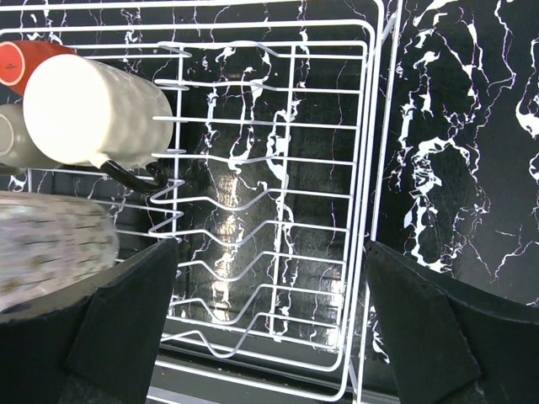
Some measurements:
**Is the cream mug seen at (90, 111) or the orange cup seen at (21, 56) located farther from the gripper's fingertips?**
the orange cup

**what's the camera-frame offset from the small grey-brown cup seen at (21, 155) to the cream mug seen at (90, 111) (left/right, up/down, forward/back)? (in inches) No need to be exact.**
right: 4 in, up: 1 in and back: 3 in

